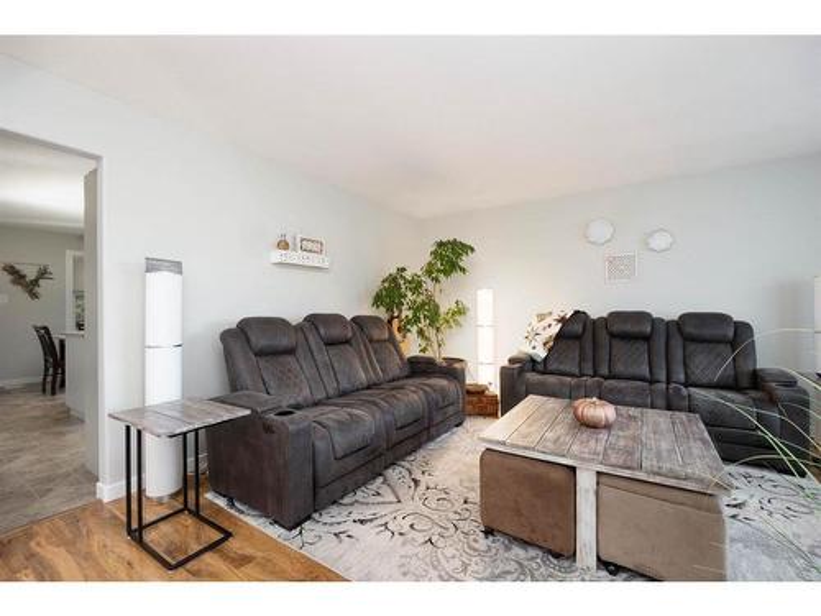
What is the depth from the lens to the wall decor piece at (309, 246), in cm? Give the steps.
Opposite edges: (296, 243), (325, 247)
Actual span across the line of sight ≈ 26.9 cm
Apparent span = √((325 − 296)² + (247 − 243)²) = 29 px
Focal length ≈ 370 px
Depth = focal length × actual span / apparent span = 370 × 26.9 / 29 = 343.2 cm
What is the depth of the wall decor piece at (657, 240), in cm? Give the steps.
Opposite edges: (645, 240), (674, 240)
Actual span across the line of sight ≈ 28.4 cm
Apparent span = 674 − 645 = 29 px
Depth = focal length × actual span / apparent span = 370 × 28.4 / 29 = 362.3 cm
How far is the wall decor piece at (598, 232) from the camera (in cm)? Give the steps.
Opposite edges: (584, 232), (615, 232)
Actual span across the line of sight ≈ 31.7 cm
Apparent span = 615 − 584 = 31 px
Depth = focal length × actual span / apparent span = 370 × 31.7 / 31 = 378.4 cm
